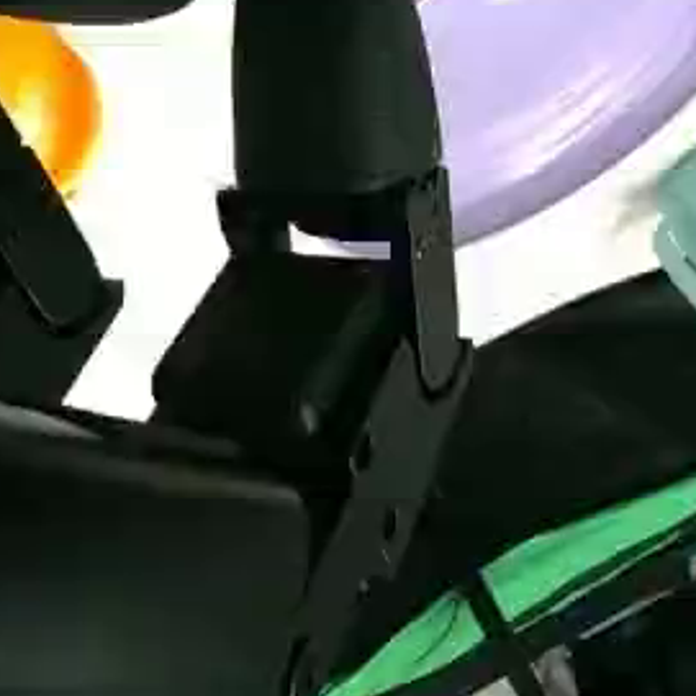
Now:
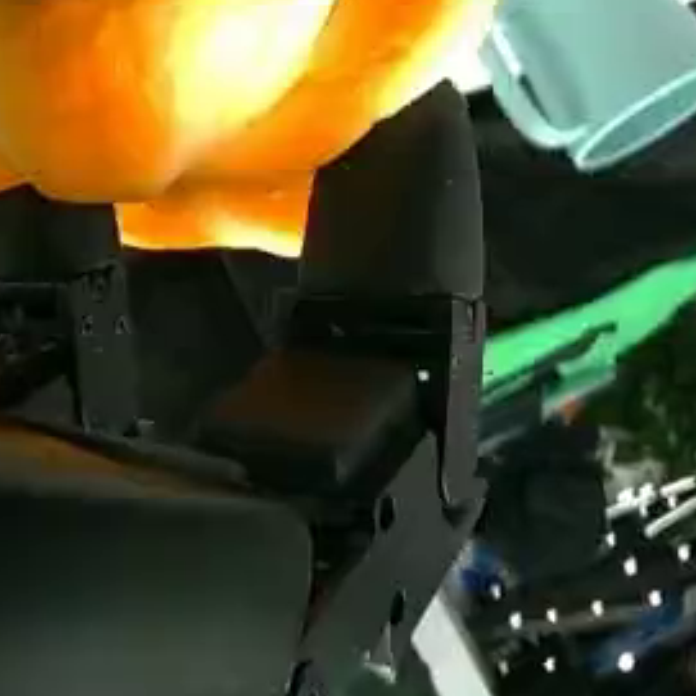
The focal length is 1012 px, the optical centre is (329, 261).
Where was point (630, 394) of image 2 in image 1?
out of view
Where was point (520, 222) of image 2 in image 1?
[668, 385]
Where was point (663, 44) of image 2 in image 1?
out of view
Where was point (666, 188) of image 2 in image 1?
out of view
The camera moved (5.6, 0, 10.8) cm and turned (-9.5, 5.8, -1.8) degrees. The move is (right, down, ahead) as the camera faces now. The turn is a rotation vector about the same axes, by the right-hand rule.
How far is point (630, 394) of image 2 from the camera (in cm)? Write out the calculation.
In image 1: out of view, so can't triangulate
Depth ≈ 396.2 cm
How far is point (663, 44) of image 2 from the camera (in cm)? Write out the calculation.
In image 1: out of view, so can't triangulate
Depth ≈ 40.1 cm
